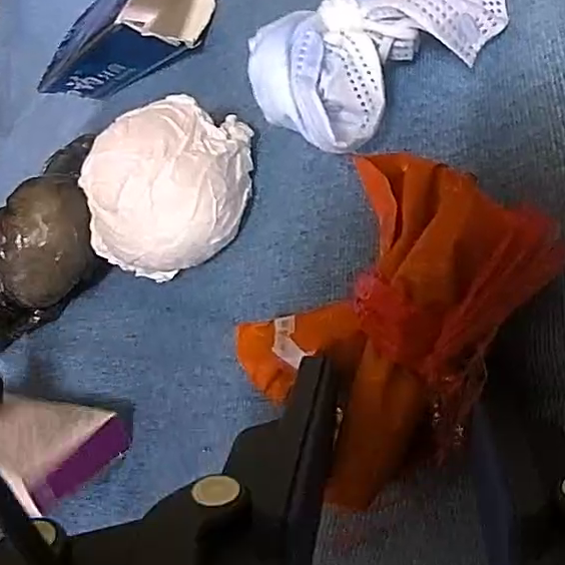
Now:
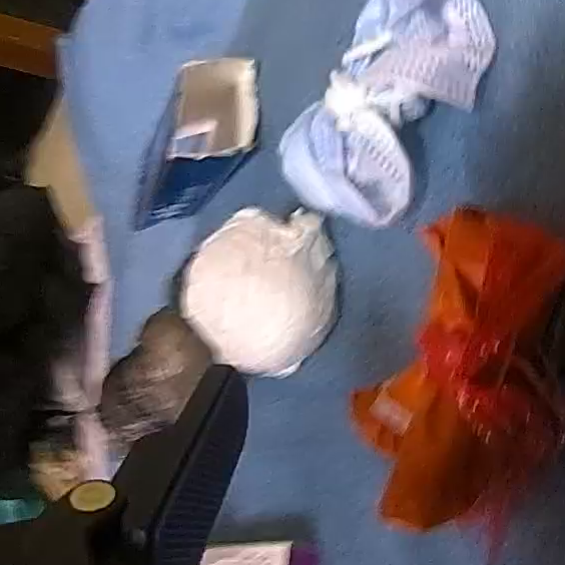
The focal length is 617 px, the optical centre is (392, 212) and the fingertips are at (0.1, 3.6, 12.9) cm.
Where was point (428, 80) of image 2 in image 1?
[439, 24]
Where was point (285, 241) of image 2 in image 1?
[211, 140]
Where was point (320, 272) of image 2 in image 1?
[237, 183]
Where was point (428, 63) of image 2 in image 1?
[445, 9]
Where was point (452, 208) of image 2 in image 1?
[414, 157]
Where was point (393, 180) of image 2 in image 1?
[360, 110]
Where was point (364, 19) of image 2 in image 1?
out of view
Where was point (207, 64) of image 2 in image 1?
out of view
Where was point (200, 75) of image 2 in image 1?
out of view
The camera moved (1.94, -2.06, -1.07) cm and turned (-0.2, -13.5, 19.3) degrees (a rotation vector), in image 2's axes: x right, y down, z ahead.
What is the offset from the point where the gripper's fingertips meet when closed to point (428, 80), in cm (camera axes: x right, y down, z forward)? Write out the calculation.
In image 1: (439, 24)
Lens distortion: small
Without the rotation = (439, 24) rotated by (0.2, 13.5, -19.3) degrees = (519, -15)
Shift in y = -15 - 80 = -95 px
Pixels from centre = -15 - 212 = -227 px
Depth = (focal length * move down - pixels from centre * move ahead) / shift = (617 * (-2.06) - (-227) * (-1.07)) / (-95) = (-1271.02 - 242.89) / (-95) = -1513.91 / (-95) = 15.9 cm
Right of the camera = (x - centre x) * depth / focal length = (428 - 392) * 15.9 / 617 = 0.9 cm
Down from the camera = (y - centre y) * depth / focal length = (80 - 212) * 15.9 / 617 = -3.4 cm
From the fingertips = (right, down, depth) - fingertips = (0.9, -3.4, 15.9) - (0.1, 3.6, 12.9) = (0.8, -7.0, 3.0) cm
Between the fingers? no
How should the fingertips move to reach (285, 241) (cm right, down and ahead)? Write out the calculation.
In image 1: (211, 140)
Lens distortion: small
Without the rotation = (211, 140) rotated by (0.2, 13.5, -19.3) degrees = (345, 178)
Shift in y = 178 - 241 = -63 px
Pixels from centre = 178 - 212 = -34 px
Depth = (focal length * move down - pixels from centre * move ahead) / shift = (617 * (-2.06) - (-34) * (-1.07)) / (-63) = (-1271.02 - 36.38) / (-63) = -1307.4 / (-63) = 20.8 cm
Right of the camera = (x - centre x) * depth / focal length = (285 - 392) * 20.8 / 617 = -3.6 cm
Down from the camera = (y - centre y) * depth / focal length = (241 - 212) * 20.8 / 617 = 1.0 cm
From the fingertips = (right, down, depth) - fingertips = (-3.6, 1.0, 20.8) - (0.1, 3.6, 12.9) = (-3.7, -2.6, 7.9) cm
Between the fingers? no
